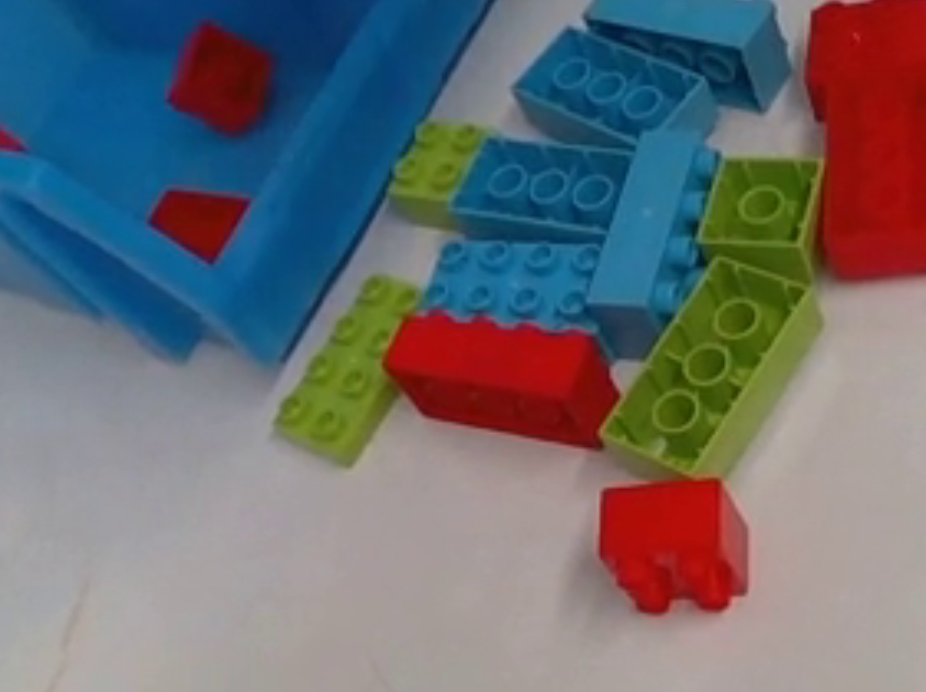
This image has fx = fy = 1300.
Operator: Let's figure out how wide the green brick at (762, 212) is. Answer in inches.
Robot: 1.2 in
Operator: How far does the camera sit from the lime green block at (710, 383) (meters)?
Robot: 0.349 m
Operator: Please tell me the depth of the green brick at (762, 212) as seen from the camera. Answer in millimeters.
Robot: 379 mm
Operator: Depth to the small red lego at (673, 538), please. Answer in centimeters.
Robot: 31.9 cm
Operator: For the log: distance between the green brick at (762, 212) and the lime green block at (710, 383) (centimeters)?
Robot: 6.2 cm
